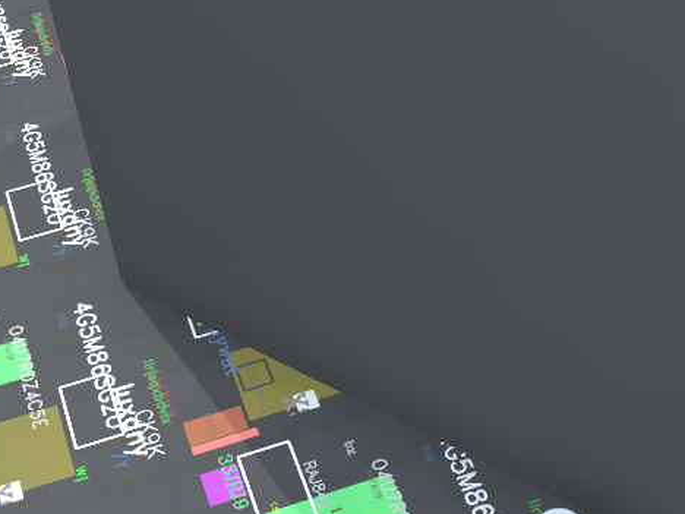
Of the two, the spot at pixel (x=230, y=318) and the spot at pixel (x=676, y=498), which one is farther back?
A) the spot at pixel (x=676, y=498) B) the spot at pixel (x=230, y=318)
B
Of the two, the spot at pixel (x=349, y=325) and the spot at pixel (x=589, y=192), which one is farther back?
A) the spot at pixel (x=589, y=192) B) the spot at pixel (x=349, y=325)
B
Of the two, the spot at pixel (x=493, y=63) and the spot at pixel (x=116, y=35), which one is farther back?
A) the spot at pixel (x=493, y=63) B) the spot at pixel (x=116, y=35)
B
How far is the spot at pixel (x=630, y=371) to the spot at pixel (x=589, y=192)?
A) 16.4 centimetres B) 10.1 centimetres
B
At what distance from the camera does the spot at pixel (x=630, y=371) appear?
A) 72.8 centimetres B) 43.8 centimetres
A
